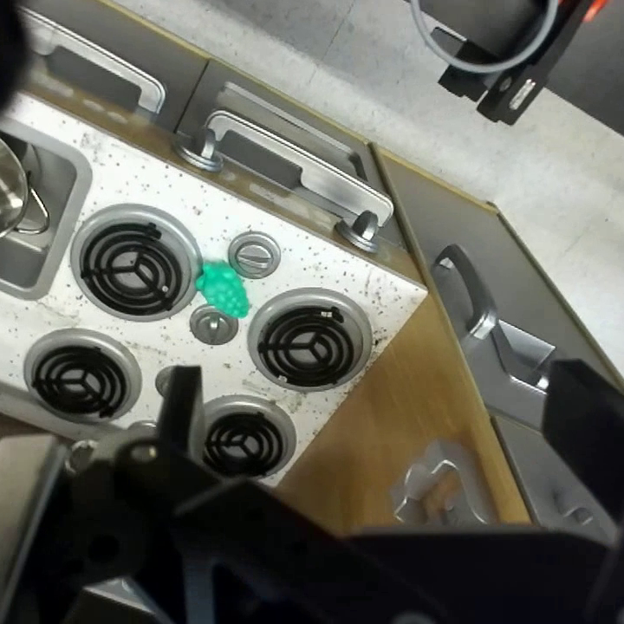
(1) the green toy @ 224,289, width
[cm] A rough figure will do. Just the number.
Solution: 4
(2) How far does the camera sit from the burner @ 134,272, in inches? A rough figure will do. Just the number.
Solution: 26
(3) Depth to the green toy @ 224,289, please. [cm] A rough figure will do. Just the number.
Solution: 63
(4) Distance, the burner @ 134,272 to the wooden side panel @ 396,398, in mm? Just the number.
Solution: 296
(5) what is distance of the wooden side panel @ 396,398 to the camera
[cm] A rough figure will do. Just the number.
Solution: 64
